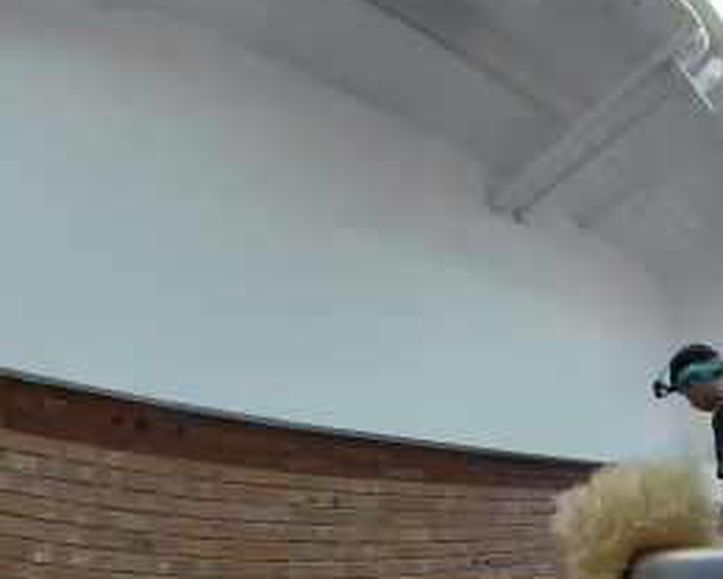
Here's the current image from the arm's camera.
> What depth does the camera see point (257, 73) at?
Around 206 centimeters.
> Which is nearer to the camera, would you say: point (285, 443) or point (443, 224)?
Point (285, 443).
> Depth check: which is nearer the camera, point (254, 260) or point (462, 257)?
Point (254, 260).
> For this image, determine the depth of point (157, 68).
Around 181 centimeters.
> What depth would a depth sensor at the camera report for point (535, 491)?
Around 175 centimeters.
> Calculate the distance from point (535, 491) to point (254, 260).
Around 163 centimeters.
